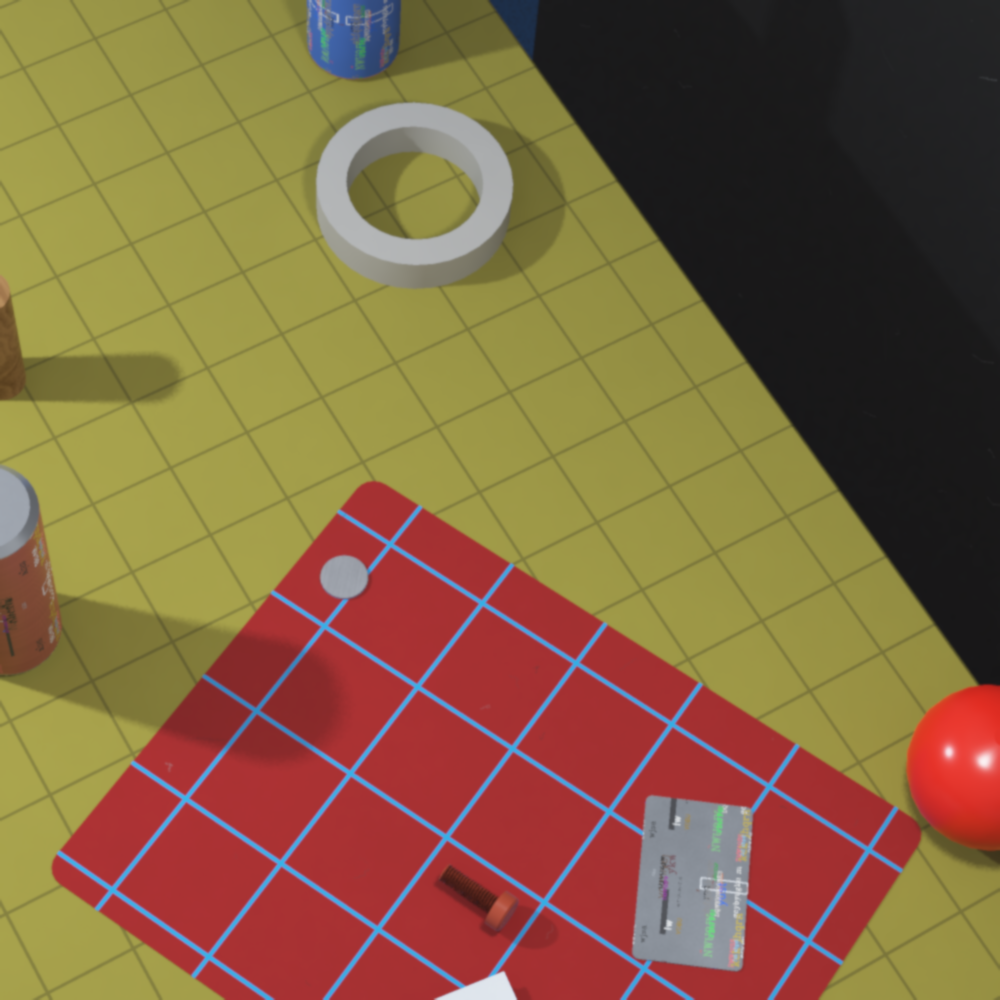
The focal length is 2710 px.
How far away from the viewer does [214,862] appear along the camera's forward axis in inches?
52.43

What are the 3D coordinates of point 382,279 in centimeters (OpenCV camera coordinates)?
(-6.5, -12.2, 149.4)

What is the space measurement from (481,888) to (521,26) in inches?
63.10

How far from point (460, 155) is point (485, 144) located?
1.8 centimetres

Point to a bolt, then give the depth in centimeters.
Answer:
[481,897], 131.8 centimeters

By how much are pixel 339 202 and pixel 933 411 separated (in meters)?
0.509

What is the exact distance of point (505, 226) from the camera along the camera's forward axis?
4.944 ft

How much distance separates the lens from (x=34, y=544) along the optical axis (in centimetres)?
127.6

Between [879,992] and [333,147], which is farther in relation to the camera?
[333,147]

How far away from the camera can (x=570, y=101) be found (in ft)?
7.044

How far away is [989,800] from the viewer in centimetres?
130.2

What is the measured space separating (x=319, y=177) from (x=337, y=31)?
0.087 meters

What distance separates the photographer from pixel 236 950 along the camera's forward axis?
131.1 cm

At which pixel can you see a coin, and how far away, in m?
[344,577], 1.408 m

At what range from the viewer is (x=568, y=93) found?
2143mm

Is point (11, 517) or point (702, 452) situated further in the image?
point (702, 452)

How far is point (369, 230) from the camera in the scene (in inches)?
58.47

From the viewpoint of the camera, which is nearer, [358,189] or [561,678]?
[561,678]

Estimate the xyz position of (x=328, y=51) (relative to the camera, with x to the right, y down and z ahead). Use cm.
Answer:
(-9.8, -25.5, 154.1)
